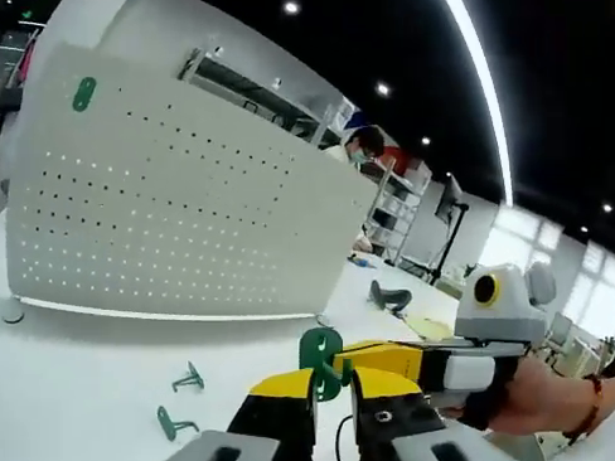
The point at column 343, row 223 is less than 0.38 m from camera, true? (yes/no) no
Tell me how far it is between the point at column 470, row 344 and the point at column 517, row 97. 3.28 m
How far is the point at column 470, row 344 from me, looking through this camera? 0.16 m
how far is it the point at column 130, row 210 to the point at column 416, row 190 4.86 m
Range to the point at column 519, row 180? 3.66 m
